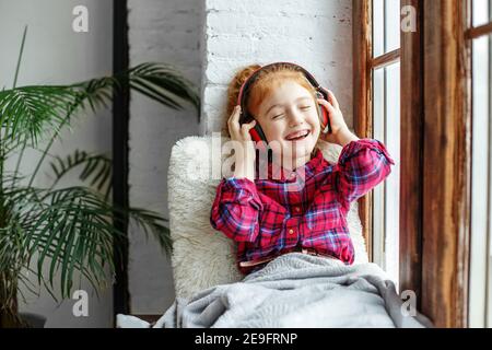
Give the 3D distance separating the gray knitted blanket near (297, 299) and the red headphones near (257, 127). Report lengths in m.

approximately 0.49 m

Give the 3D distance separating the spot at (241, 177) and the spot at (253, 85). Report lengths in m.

approximately 0.23 m

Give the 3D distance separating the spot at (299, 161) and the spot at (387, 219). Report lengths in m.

approximately 0.29 m

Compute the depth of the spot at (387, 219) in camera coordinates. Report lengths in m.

approximately 2.26 m

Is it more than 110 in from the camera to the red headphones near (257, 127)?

no

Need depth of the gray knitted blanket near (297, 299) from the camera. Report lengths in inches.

approximately 72 in

